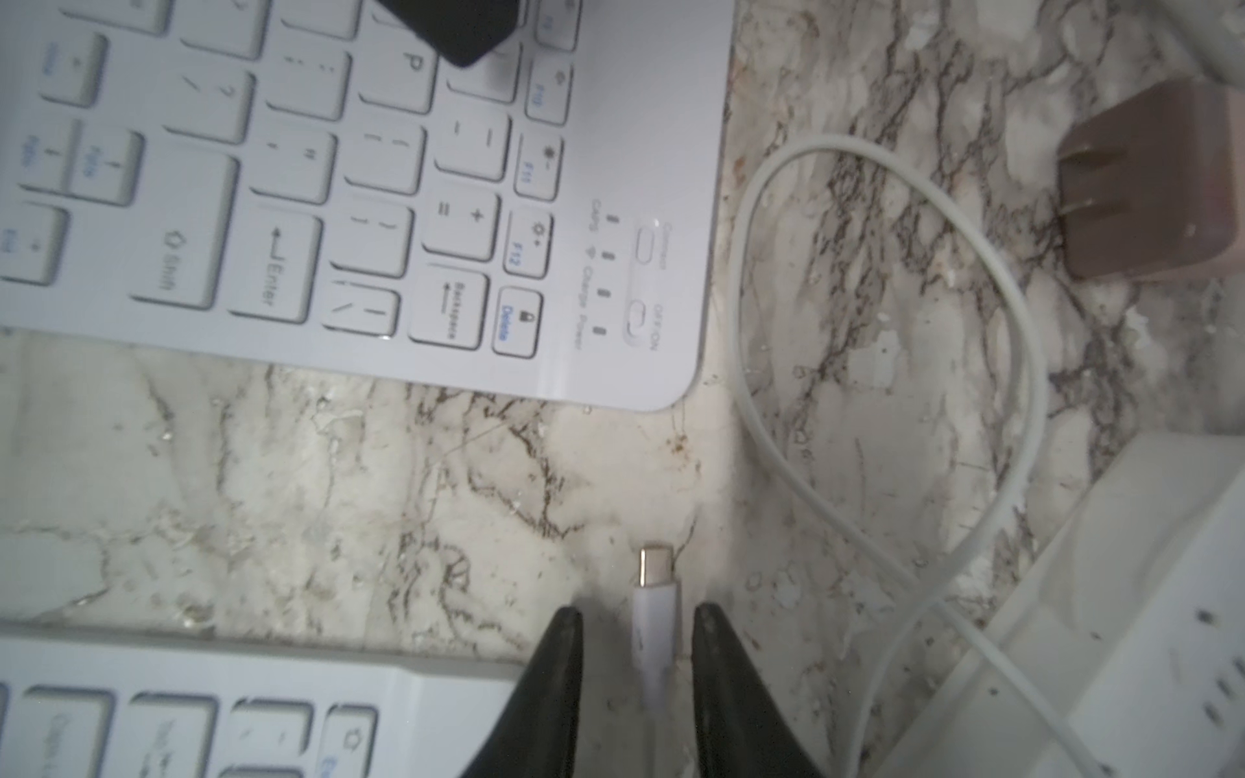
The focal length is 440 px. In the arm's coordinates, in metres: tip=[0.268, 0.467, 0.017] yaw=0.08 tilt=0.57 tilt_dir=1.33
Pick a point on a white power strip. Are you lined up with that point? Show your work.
White power strip: pixel (1111, 640)
Where the gripper would land: (622, 621)
Offset right in the picture ≈ 0.109 m
Offset up in the picture ≈ -0.003 m
Picture right, in the arm's axes = (cos(yaw), sin(yaw)) = (cos(0.08), sin(0.08)) = (0.997, 0.080)
Picture up, in the arm's axes = (-sin(yaw), cos(yaw)) = (-0.080, 0.997)
Move = offset right × picture right + offset up × picture up = 0.109 × (0.997, 0.080) + (-0.003) × (-0.080, 0.997) = (0.109, 0.006) m
Goal = tip + move = (0.268, 0.467) + (0.109, 0.006) = (0.377, 0.473) m
Distance to move = √(0.109² + 0.006²) = 0.109 m
Lined up (within 0.02 m)? 0.109 ≥ 0.02, so no
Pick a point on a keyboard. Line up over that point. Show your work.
Keyboard: pixel (472, 201)
Where the gripper would land: (622, 621)
Offset right in the picture ≈ -0.036 m
Offset up in the picture ≈ 0.088 m
Picture right, in the arm's axes = (cos(yaw), sin(yaw)) = (cos(0.08), sin(0.08)) = (0.997, 0.080)
Picture up, in the arm's axes = (-sin(yaw), cos(yaw)) = (-0.080, 0.997)
Move = offset right × picture right + offset up × picture up = -0.036 × (0.997, 0.080) + 0.088 × (-0.080, 0.997) = (-0.043, 0.085) m
Goal = tip + move = (0.268, 0.467) + (-0.043, 0.085) = (0.225, 0.552) m
Distance to move = √((-0.043)² + 0.085²) = 0.095 m
Lined up before moving (within 0.02 m)? 0.095 ≥ 0.02, so no
